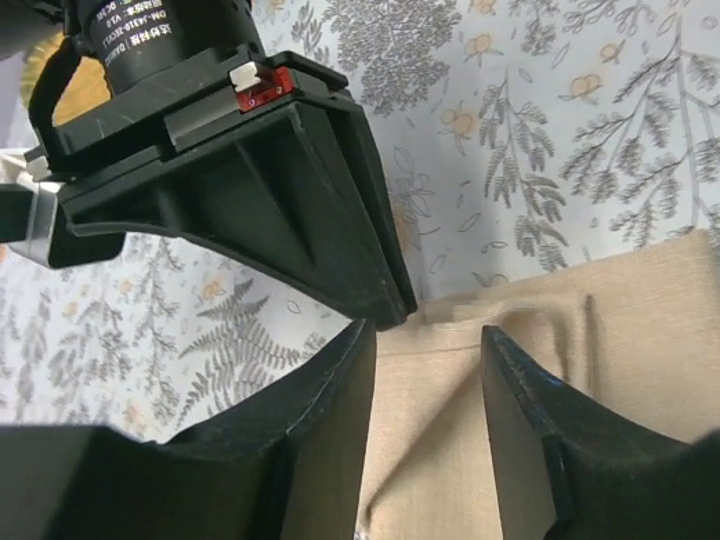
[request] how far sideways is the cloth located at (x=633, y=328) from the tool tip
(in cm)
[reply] 7.8 centimeters right
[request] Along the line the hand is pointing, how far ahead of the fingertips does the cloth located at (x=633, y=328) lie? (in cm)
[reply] approximately 3.3 centimeters
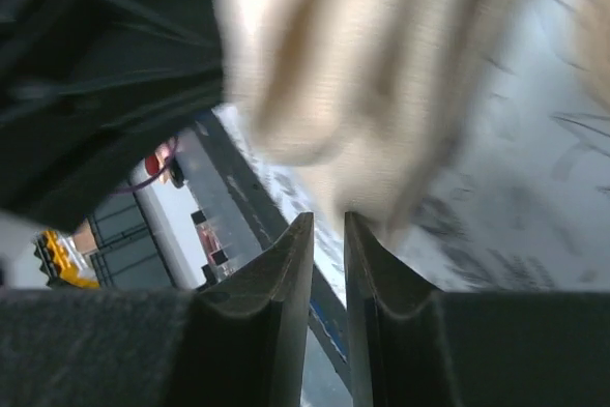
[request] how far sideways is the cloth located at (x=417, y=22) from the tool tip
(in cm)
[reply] 2.2 centimeters right
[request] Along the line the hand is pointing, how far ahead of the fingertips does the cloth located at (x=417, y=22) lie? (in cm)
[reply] approximately 0.8 centimeters
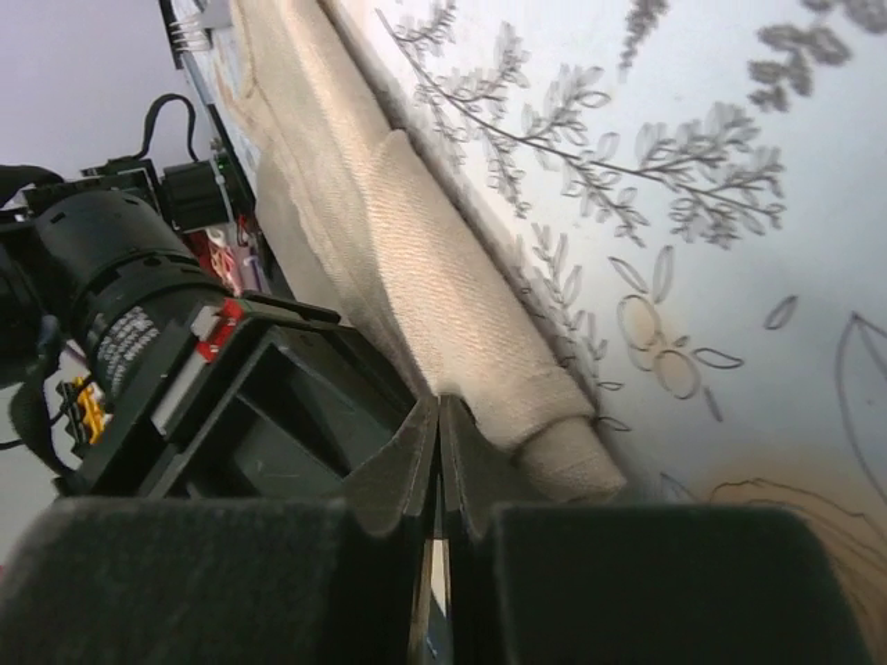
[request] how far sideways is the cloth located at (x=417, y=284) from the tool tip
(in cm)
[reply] 0.5 centimeters left
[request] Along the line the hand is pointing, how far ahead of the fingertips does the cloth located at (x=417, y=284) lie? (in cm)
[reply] approximately 1.2 centimeters
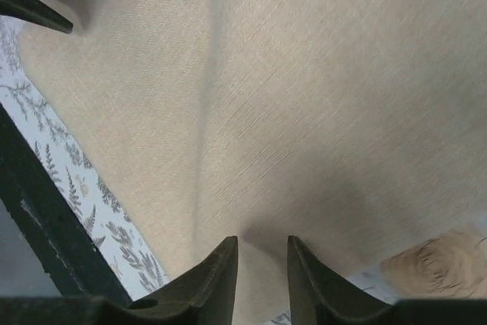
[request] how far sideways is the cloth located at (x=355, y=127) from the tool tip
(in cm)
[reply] 4.0 centimeters right
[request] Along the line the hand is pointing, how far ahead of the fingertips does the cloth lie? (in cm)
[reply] approximately 3.3 centimeters
